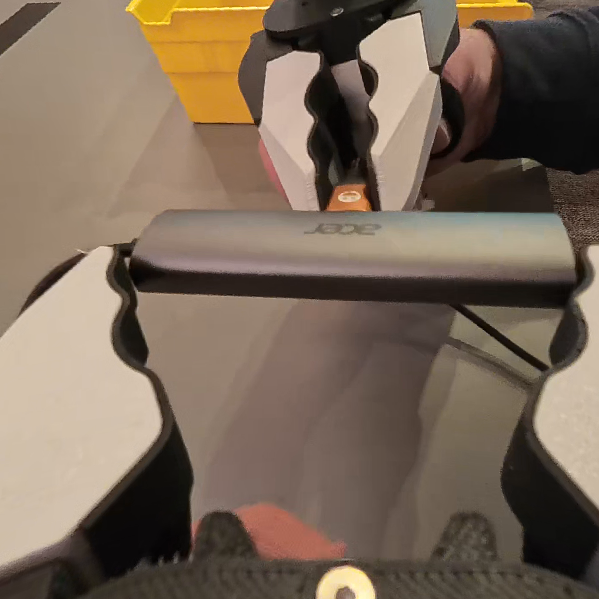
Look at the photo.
depth excess of the hub near x=352, y=247 over point x=177, y=459 (centimeters) ... 3.8
the grey worktop near x=29, y=133 distance to camera (centimeters) ... 45.0
point x=398, y=282 camera depth (centimeters) ... 11.1
estimated depth of point x=225, y=77 (centimeters) ... 37.4
range to point x=512, y=466 (centimeters) ... 7.3
